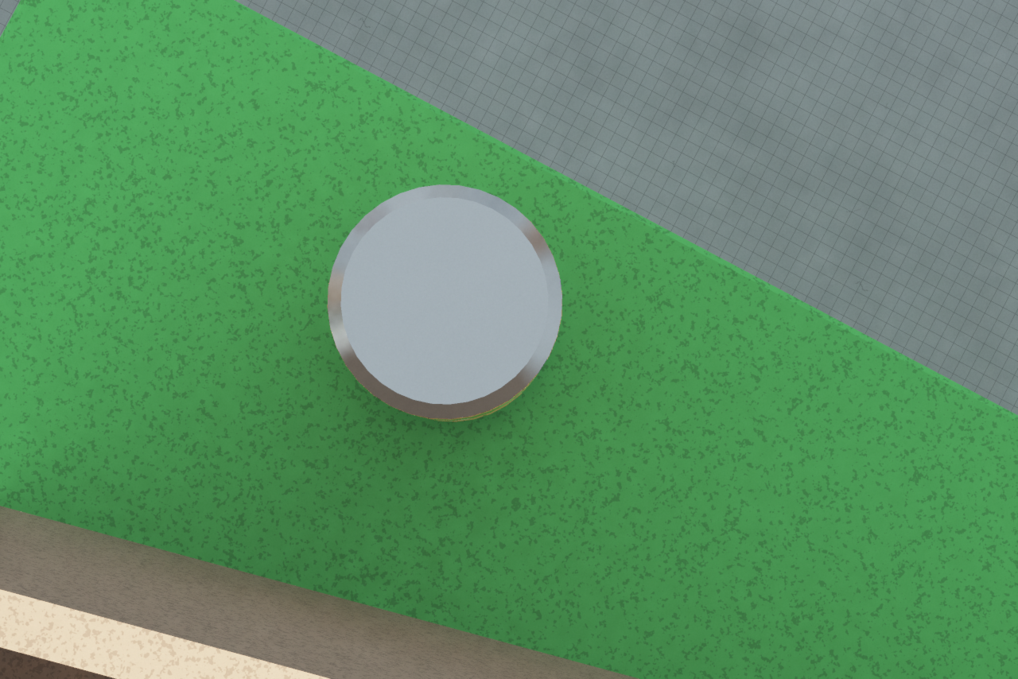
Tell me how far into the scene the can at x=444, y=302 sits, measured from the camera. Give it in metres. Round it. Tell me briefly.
Approximately 0.64m.

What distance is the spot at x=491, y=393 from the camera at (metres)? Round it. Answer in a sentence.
The spot at x=491, y=393 sits about 0.63m away.

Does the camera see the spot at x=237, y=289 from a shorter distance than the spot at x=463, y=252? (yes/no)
no

